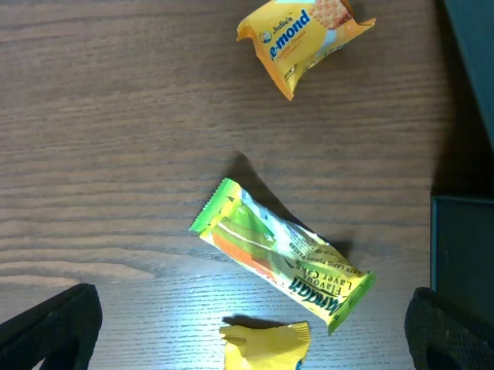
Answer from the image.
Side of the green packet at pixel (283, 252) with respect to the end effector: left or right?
Right.
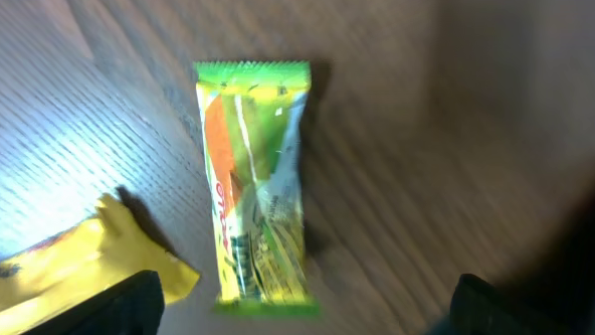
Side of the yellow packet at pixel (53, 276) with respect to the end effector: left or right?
Left.
